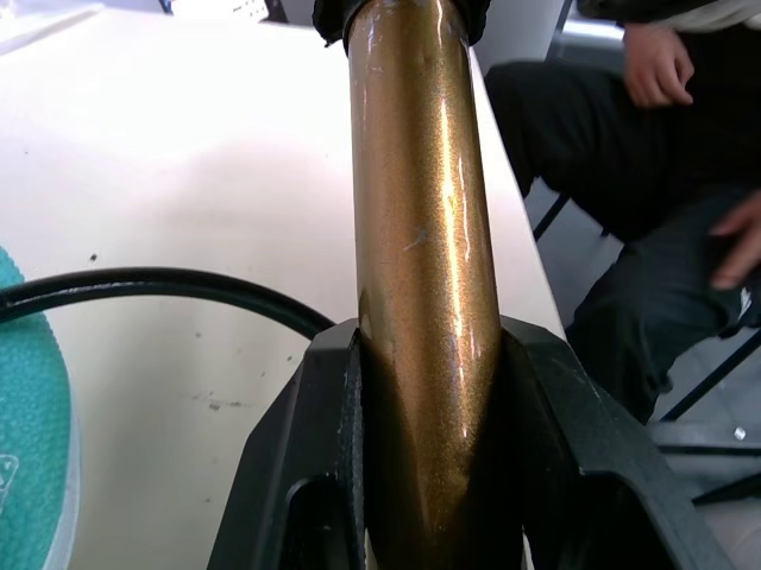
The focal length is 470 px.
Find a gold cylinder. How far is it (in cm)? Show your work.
Pixel: (429, 315)
Edges: (358, 286), (493, 281)
Apparent size = sqrt((493 - 358)^2 + (286 - 281)^2) = 135 px
Physical size: about 2.3 cm
Distance = focal length * physical size / apparent size = 470 * 2.3 / 135 = 8.0 cm
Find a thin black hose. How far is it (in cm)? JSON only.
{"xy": [30, 297], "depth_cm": 12.4}
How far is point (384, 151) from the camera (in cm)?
8.4
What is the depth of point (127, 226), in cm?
25.2
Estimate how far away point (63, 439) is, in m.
0.117
